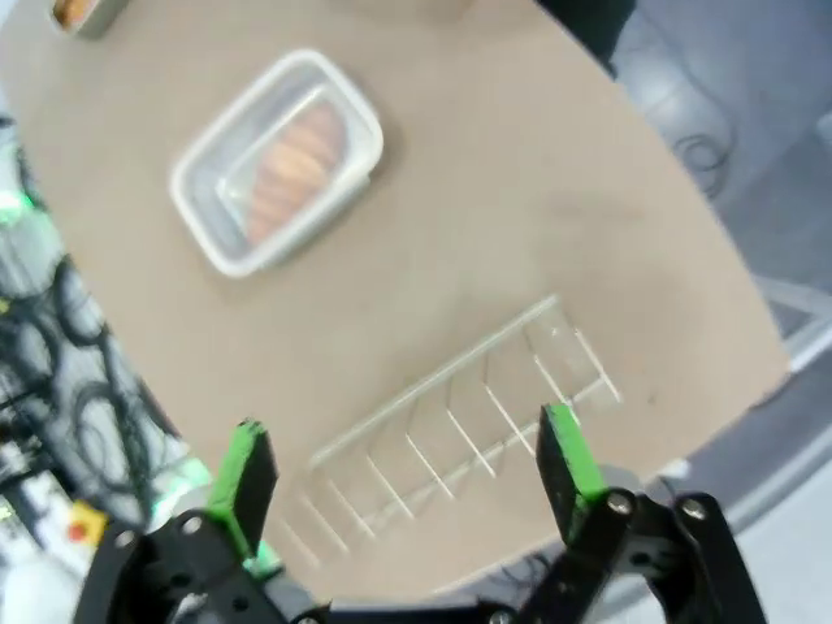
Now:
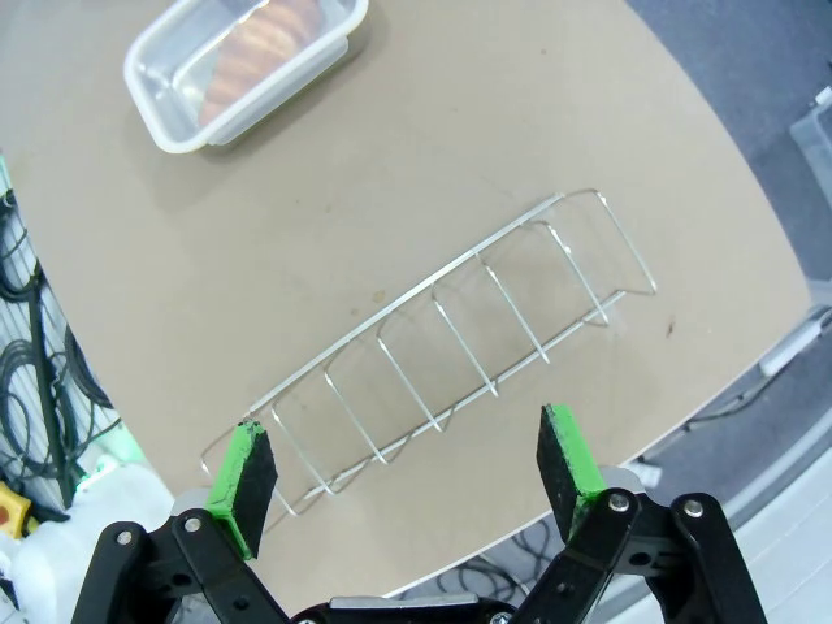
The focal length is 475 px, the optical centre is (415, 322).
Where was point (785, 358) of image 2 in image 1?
[808, 356]
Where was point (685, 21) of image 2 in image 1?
[709, 20]
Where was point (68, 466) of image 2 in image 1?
[143, 485]
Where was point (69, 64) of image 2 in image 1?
[114, 155]
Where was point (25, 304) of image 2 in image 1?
[94, 348]
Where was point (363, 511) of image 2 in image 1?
[402, 536]
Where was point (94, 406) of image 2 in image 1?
[167, 437]
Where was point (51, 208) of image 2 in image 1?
[119, 289]
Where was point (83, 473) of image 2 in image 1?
[159, 492]
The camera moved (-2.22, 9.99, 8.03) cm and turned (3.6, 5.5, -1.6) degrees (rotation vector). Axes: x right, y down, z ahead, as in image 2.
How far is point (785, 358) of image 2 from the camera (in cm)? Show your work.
Same point in image 1: (808, 356)
Lens distortion: too large to triangulate
Depth ≈ 111.8 cm
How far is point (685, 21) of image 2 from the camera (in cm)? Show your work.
Same point in image 1: (709, 20)
Lens distortion: too large to triangulate
Depth ≈ 105.3 cm
